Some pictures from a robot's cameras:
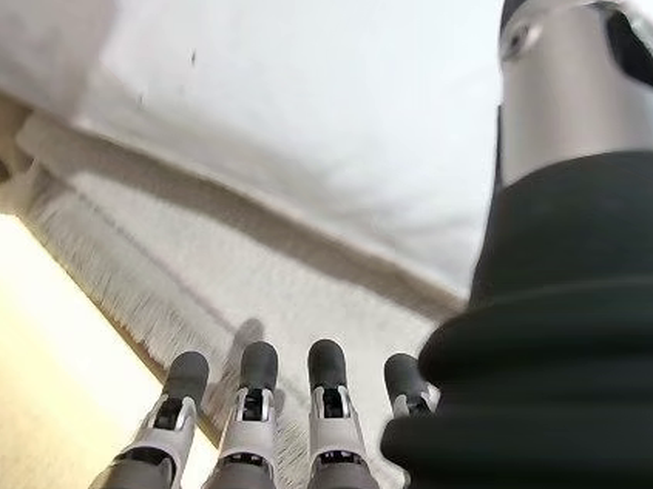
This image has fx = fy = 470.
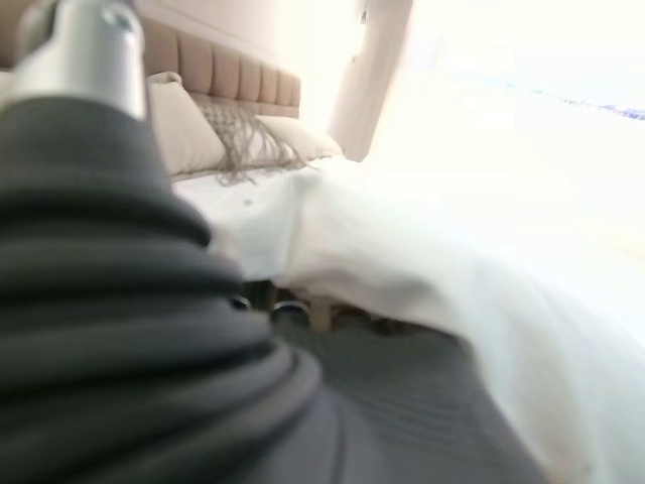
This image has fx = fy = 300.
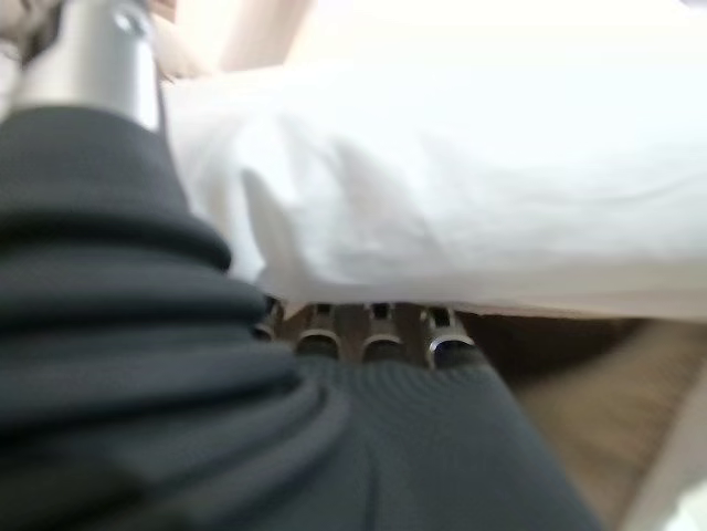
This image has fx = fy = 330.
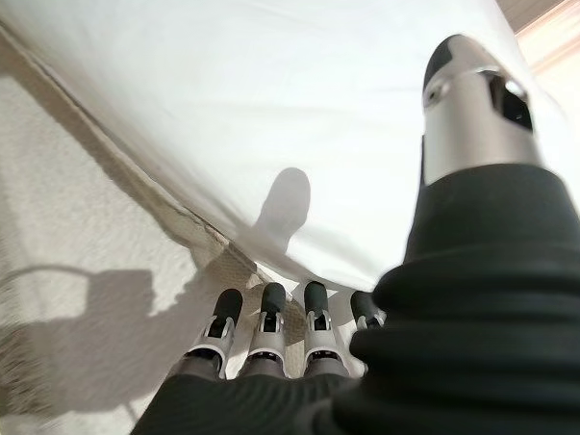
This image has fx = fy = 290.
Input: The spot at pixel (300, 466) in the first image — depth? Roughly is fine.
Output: 303 mm.
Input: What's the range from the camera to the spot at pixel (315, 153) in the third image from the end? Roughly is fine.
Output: 1471 mm.
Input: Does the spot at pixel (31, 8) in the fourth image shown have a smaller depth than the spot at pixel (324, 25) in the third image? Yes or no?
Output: Yes.
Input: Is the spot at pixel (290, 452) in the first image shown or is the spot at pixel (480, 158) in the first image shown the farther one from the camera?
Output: The spot at pixel (290, 452) in the first image shown.
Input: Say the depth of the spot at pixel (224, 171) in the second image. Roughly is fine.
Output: 976 mm.
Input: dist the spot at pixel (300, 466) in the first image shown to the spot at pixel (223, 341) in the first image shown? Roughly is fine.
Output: 93 mm.
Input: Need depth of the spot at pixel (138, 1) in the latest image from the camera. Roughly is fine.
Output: 166 mm.
